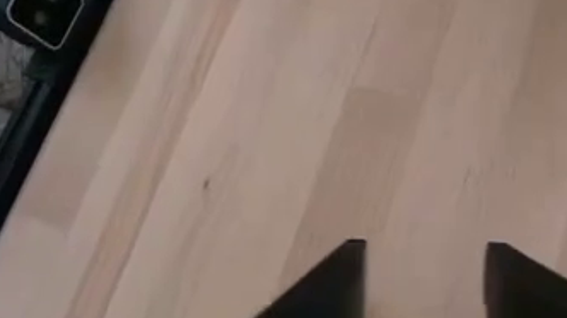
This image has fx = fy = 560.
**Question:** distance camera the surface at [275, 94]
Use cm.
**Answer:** Roughly 35.2 centimeters

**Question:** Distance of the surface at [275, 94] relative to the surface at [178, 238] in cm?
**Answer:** Roughly 10.4 centimeters

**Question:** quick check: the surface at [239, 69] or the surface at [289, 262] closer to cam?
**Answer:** The surface at [289, 262]

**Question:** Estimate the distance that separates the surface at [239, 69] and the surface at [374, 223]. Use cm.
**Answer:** Roughly 13.5 centimeters

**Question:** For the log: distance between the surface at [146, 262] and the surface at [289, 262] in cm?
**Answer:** Roughly 8.9 centimeters

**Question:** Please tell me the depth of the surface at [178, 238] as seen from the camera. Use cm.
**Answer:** Roughly 34.4 centimeters

